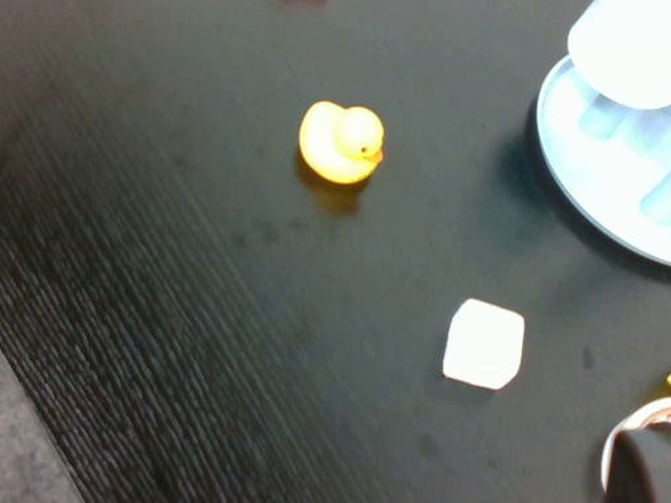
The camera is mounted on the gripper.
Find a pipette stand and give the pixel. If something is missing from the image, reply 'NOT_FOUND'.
NOT_FOUND
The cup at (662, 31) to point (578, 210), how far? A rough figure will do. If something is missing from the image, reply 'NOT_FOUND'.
12 cm
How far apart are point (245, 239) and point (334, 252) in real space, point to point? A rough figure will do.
5 cm
